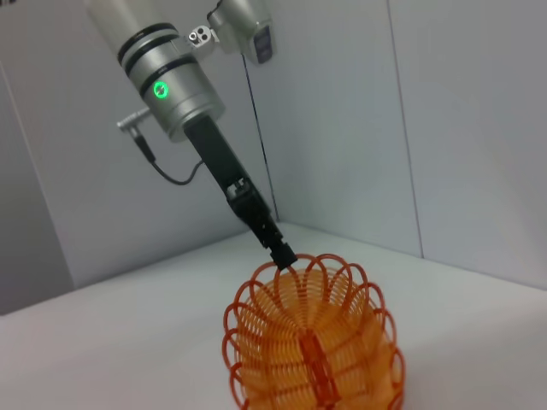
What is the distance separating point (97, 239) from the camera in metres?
0.879

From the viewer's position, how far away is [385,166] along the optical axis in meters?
0.701

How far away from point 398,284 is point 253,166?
1.507ft

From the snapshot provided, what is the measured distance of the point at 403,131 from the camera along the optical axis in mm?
648

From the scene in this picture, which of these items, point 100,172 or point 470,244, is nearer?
point 470,244

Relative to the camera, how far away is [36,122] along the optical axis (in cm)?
81.6

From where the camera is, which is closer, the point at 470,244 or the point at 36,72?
the point at 470,244

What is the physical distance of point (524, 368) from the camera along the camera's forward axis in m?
0.424

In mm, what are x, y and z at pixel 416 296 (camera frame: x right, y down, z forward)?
(156, 103, 588)

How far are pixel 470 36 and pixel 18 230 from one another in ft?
2.605

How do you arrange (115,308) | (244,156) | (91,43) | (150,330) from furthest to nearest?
(244,156) → (91,43) → (115,308) → (150,330)

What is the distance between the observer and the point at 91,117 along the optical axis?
2.797ft

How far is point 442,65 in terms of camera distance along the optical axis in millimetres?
565

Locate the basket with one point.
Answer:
(312,350)

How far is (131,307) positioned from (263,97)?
44.2 cm

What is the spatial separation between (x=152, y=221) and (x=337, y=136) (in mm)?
368

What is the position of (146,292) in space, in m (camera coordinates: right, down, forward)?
(-0.199, 0.130, 0.780)

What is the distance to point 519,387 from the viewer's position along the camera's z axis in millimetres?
403
